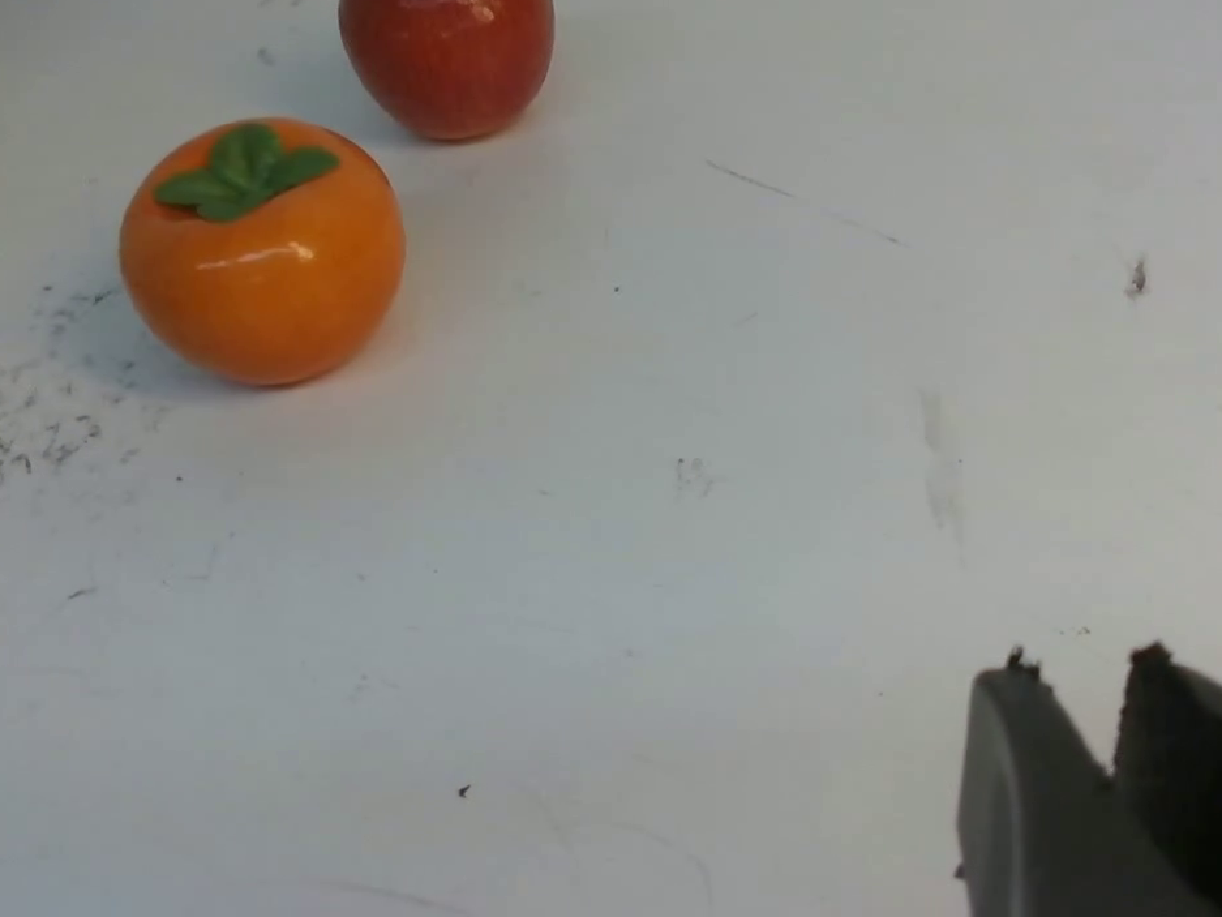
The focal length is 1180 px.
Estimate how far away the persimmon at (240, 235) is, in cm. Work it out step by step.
Real size: about 8.0 cm
Endpoints: (141, 186), (388, 310)
Apparent size = sqrt((388 - 141)^2 + (310 - 186)^2) = 276 px
Distance from the camera = focal length * real size / apparent size = 1180 * 8.0 / 276 = 34.2 cm
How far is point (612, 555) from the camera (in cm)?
30.3
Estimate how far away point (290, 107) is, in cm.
50.9
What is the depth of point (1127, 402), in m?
0.32
